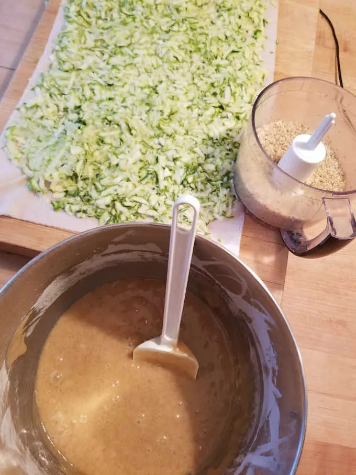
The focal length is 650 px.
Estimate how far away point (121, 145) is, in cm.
81.4
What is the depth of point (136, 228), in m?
0.669
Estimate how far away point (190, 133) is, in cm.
83.2
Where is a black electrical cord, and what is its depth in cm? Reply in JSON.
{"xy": [336, 47], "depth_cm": 95.5}
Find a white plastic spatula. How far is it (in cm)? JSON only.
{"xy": [174, 298], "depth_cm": 67.6}
